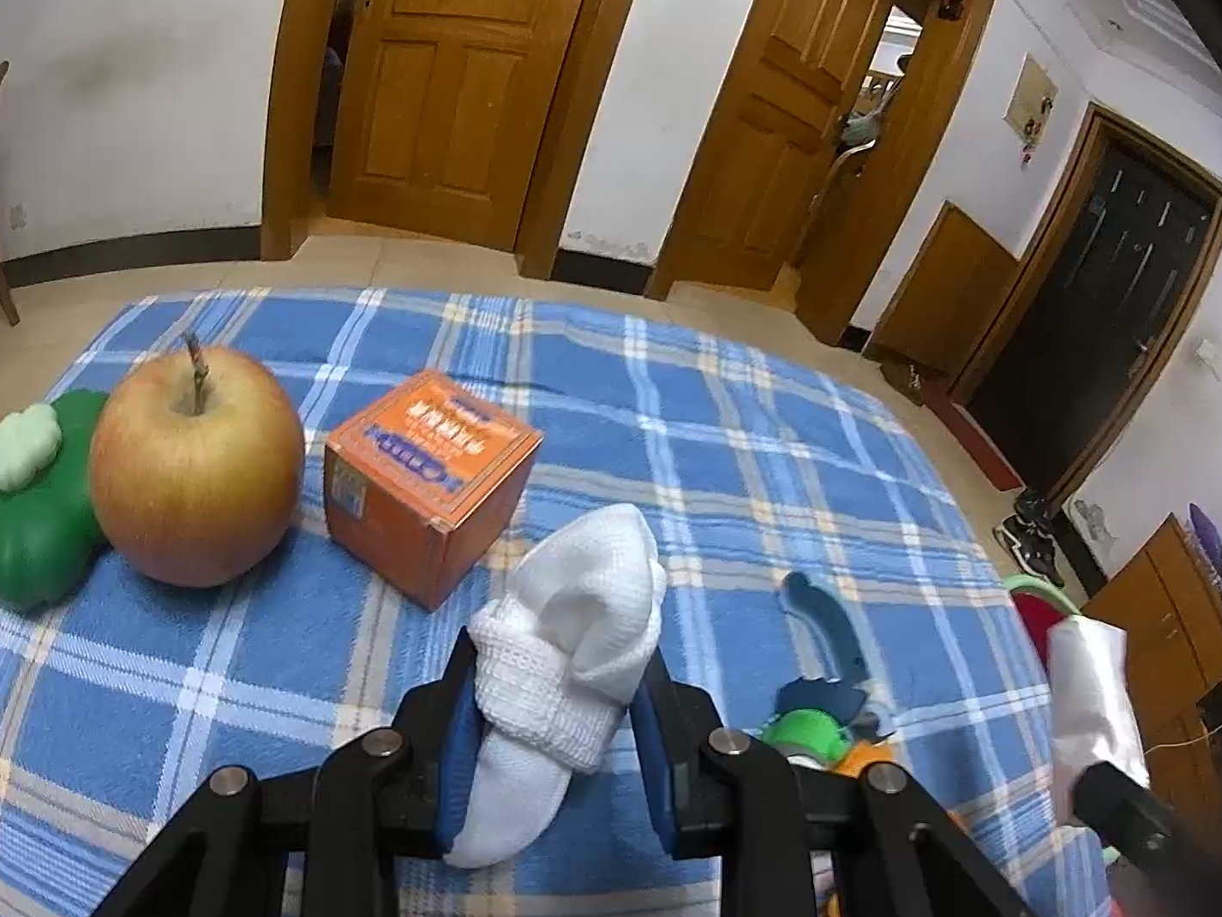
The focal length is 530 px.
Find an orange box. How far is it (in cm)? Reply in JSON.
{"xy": [424, 476], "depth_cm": 13.1}
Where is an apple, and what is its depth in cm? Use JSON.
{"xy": [195, 457], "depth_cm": 10.5}
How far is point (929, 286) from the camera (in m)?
1.835
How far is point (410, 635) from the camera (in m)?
0.146
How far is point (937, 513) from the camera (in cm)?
27.3
